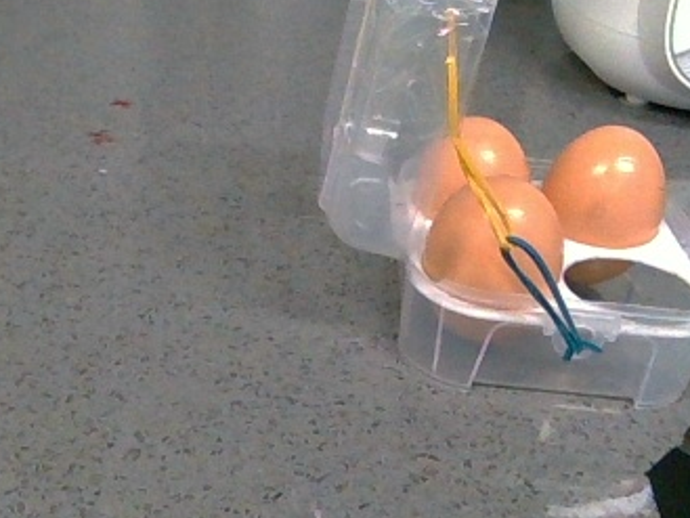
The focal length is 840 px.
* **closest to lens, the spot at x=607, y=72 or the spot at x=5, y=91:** spot at x=5, y=91
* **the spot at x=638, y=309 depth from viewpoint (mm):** 264
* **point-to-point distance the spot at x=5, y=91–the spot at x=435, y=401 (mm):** 318
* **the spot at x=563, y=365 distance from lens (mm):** 274
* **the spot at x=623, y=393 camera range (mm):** 281
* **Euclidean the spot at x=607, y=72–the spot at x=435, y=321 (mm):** 317
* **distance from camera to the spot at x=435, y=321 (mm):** 271
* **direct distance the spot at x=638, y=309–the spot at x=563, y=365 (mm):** 29
